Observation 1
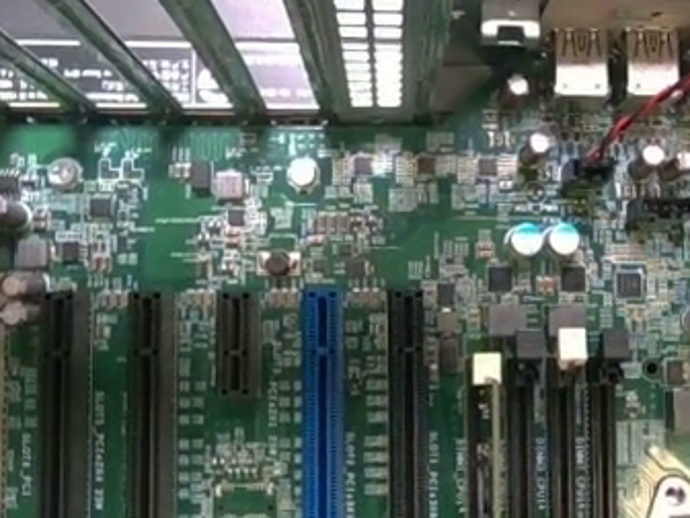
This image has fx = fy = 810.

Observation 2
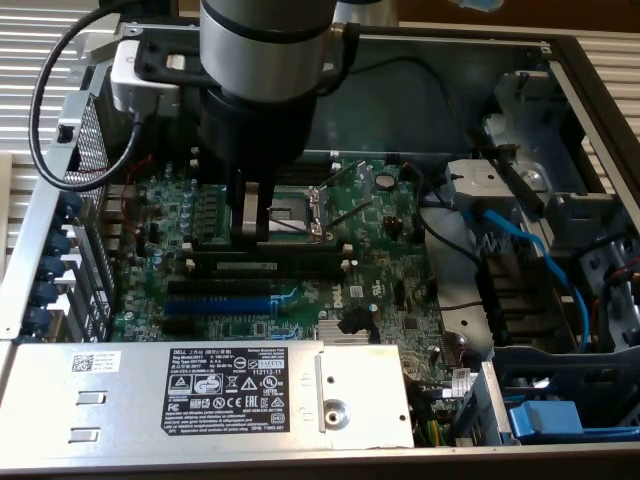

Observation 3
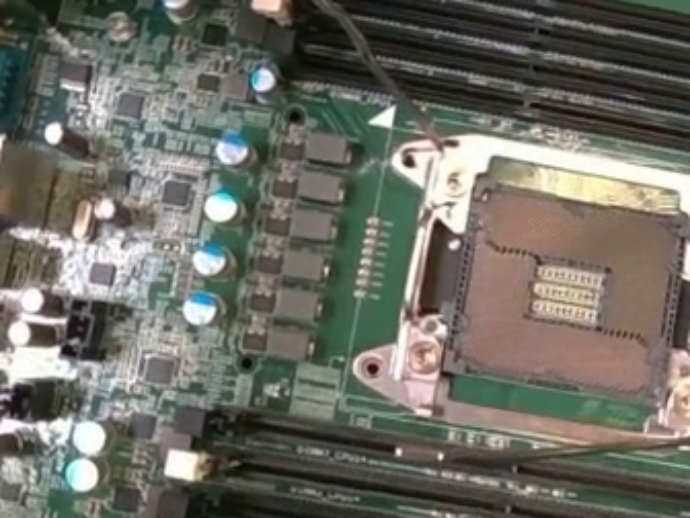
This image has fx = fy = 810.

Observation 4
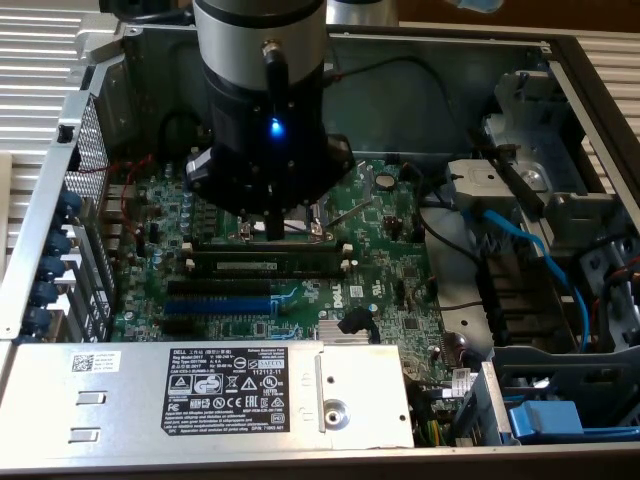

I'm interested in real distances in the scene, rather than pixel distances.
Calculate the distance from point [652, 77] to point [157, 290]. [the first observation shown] 13.1 cm.
